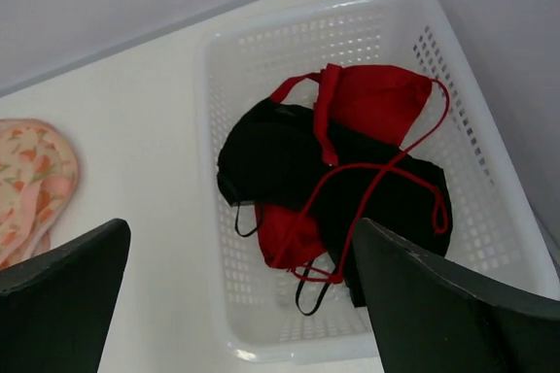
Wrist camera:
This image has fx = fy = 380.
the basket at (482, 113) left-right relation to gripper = right
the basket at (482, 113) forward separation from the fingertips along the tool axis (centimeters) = 17.3
